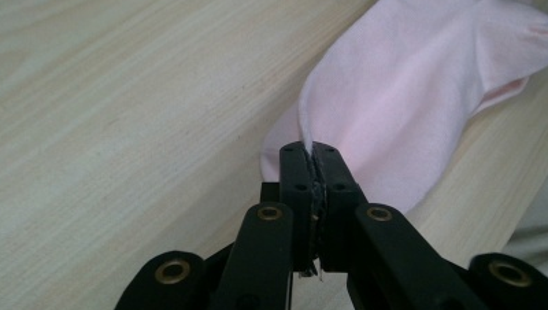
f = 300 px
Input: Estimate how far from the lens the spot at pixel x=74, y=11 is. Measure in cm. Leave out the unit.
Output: 16.4
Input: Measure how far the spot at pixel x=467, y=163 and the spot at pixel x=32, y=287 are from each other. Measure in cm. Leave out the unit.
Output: 21.5
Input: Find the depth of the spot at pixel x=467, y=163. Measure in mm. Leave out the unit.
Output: 163
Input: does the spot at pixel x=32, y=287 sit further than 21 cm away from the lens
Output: No.
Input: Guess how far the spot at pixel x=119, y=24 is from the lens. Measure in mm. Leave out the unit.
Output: 164
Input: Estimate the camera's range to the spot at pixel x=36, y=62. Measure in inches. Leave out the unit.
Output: 6.0
